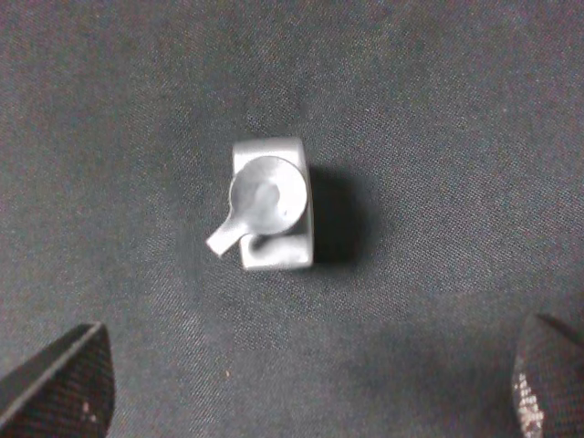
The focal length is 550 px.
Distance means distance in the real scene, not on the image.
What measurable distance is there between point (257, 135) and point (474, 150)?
0.136 metres

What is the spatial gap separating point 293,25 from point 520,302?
8.83 inches

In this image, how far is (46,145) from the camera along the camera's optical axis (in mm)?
357

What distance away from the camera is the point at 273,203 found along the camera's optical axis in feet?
0.710

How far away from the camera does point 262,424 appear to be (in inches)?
13.52

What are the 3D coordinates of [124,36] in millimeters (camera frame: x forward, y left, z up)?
(359, 107, 115)

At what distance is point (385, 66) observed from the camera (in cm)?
35.4

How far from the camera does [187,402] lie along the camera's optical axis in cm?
34.6

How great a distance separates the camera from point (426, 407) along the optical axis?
0.342m

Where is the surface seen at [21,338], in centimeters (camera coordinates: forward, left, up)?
(35.0, 16.9, -7.7)

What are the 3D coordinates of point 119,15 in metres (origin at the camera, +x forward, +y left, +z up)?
(0.360, 0.110, 0.129)

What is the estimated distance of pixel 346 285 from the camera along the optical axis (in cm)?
34.7

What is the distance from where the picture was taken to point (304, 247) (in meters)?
0.250

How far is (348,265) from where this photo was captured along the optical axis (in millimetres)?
347

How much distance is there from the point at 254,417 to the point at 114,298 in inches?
4.48

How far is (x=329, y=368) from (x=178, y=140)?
0.563 ft

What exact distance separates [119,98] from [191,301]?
13.7cm

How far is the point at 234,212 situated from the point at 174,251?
0.145 metres
